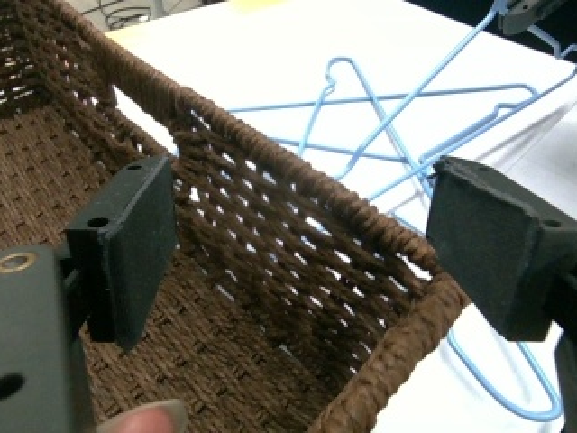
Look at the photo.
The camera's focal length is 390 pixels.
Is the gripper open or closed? The gripper is open.
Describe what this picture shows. Two dark gripper fingers sit on either side of the edge of a brown woven basket, with light blue wire hangers lying on a white surface behind it and a fingertip visible at the bottom.
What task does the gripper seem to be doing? It seems to be lining up to grasp the rim of a woven container.
From where this photo was taken, how far away is the basket wall at pixel (283, 217)? Roughly is fine. 0.17 meters
